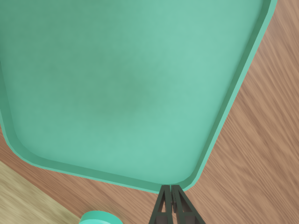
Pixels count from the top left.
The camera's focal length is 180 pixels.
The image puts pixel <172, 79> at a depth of 21 centimetres.
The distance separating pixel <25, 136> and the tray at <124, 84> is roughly 18 centimetres.
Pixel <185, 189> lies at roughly 27 centimetres from the camera.
